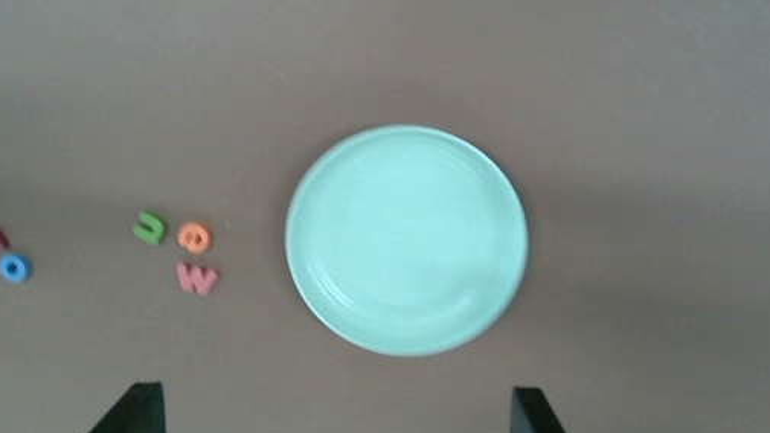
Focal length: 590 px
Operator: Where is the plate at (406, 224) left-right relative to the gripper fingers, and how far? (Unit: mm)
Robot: right 35
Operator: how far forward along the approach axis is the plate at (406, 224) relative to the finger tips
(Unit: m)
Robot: 0.344
